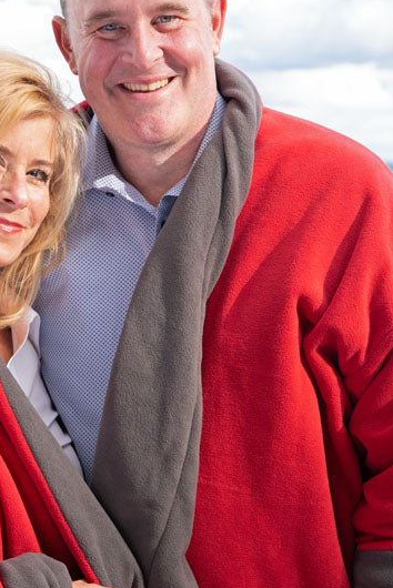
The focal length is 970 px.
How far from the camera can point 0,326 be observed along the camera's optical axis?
1896mm

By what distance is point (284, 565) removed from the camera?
1.73 meters

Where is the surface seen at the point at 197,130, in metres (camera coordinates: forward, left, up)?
(1.92, 0.00, 0.32)

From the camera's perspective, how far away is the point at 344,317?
5.48ft

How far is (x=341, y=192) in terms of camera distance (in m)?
1.77

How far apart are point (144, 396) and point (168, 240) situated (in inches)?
11.3

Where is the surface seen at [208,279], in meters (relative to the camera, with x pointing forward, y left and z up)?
(1.74, -0.02, 0.03)

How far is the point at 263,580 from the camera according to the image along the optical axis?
1.73 m

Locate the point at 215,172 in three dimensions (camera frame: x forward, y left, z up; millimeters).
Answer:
(1785, -35, 221)

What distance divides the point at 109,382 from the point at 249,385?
25 centimetres

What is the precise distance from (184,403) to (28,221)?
0.46m

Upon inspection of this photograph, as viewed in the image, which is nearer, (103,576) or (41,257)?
(103,576)

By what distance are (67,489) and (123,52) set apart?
84cm

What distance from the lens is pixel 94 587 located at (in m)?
1.61

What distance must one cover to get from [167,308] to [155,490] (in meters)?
0.32

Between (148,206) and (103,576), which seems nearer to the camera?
(103,576)

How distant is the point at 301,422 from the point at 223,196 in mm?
429

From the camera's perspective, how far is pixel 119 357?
1.72 m

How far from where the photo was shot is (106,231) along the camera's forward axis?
196 cm

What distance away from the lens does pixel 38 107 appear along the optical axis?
179 centimetres
